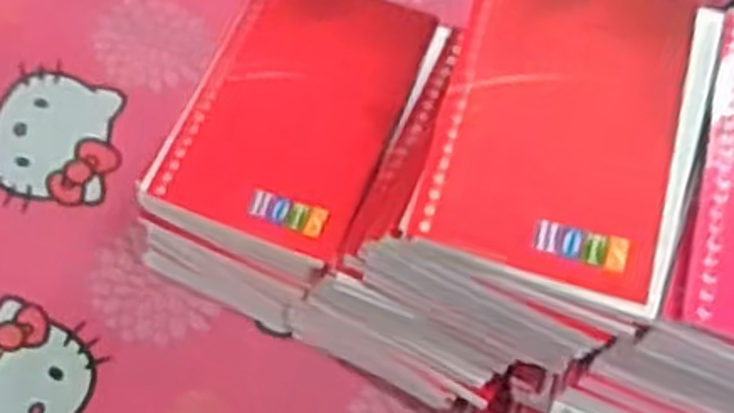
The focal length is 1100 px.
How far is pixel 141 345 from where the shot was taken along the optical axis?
0.53m

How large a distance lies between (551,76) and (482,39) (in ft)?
0.09

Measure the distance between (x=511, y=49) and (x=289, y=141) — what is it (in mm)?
97

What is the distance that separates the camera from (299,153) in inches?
17.84

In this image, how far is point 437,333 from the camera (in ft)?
1.48

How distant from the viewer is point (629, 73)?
0.42 m

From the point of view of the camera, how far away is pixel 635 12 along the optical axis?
43.2cm

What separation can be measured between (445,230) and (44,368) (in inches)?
9.35

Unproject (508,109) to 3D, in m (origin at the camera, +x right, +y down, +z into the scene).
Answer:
(0.048, -0.034, 0.402)

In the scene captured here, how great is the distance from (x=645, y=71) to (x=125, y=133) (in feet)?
0.92

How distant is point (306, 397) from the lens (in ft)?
1.71

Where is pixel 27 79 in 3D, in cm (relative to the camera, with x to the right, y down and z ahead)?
(-18.8, -7.1, 59.2)

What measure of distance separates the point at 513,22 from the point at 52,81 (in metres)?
0.29

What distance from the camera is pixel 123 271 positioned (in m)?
0.54

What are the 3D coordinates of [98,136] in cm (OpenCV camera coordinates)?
(-14.5, -3.8, 58.1)

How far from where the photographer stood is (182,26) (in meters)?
0.62

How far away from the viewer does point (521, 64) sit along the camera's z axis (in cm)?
41.2

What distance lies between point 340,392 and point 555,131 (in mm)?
183
